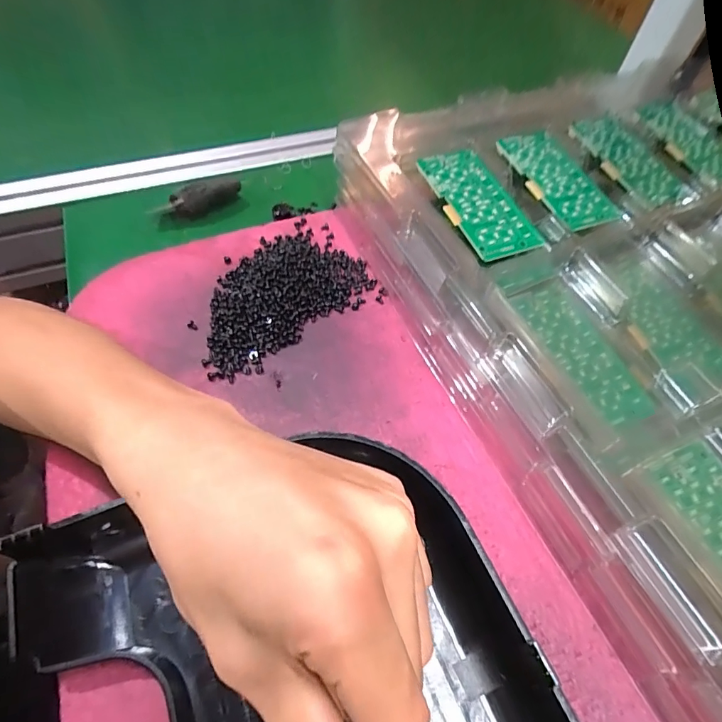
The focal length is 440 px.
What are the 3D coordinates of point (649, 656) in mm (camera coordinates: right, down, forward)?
(133, 137, 204)

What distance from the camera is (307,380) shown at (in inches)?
10.99

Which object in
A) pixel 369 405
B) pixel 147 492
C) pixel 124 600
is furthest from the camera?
pixel 369 405

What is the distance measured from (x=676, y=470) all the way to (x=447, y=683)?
14.9cm

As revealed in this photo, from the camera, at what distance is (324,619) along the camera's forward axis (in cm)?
10.1

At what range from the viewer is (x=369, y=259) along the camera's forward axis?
13.31 inches

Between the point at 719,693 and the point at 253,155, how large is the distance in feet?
1.550

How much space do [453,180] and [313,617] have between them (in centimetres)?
27.6

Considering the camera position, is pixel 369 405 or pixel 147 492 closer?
pixel 147 492

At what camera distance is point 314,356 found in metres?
0.289

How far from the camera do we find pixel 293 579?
0.340 ft

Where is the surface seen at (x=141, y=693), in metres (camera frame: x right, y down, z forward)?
(-0.094, 0.143, 0.190)

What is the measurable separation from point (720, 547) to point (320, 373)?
22.1 cm

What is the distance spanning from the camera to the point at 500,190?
300 millimetres

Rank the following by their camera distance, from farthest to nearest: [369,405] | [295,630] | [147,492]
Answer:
[369,405], [147,492], [295,630]

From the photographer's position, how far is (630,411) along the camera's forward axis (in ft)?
0.802

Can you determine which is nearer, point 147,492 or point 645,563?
point 147,492

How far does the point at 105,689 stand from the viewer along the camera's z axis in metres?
0.191

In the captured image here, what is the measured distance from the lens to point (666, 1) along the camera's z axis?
0.397 meters

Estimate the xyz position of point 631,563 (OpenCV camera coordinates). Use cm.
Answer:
(11.6, 8.7, 18.9)

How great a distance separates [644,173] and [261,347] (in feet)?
0.998

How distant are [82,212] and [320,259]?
0.220 metres

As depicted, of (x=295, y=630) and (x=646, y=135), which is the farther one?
(x=646, y=135)
